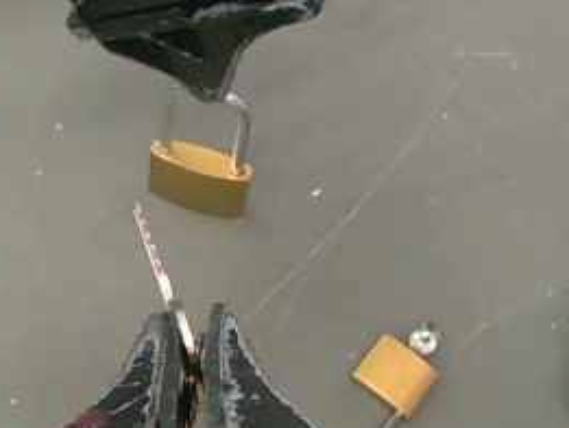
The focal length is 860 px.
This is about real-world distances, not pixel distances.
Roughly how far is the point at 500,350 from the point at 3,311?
277 millimetres

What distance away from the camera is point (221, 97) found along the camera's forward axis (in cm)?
38.8

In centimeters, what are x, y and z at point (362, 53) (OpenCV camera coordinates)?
(5.1, -10.7, 57.5)

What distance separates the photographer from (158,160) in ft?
1.568

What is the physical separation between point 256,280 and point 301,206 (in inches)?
2.25

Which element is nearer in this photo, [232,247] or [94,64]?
[232,247]

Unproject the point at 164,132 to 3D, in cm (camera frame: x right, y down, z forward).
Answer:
(-6.9, -4.7, 48.7)

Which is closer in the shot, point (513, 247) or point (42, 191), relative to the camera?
point (42, 191)

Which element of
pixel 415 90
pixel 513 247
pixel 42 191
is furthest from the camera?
pixel 415 90

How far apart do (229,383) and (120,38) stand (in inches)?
9.89

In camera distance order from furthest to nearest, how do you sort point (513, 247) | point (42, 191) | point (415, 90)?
1. point (415, 90)
2. point (513, 247)
3. point (42, 191)

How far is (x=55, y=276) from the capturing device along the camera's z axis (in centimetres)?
46.6

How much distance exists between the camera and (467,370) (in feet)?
1.584

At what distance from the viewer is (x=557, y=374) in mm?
491

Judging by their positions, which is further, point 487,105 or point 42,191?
point 487,105

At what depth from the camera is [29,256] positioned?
0.469 meters

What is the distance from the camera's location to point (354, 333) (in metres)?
0.481

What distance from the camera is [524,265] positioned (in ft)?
1.706

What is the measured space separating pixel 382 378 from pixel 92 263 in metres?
0.171

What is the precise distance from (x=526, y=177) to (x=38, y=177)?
0.302 metres

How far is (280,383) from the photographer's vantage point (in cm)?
46.1

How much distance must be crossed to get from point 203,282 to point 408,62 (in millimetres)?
214

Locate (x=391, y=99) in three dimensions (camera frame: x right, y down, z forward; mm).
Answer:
(68, -74, 562)
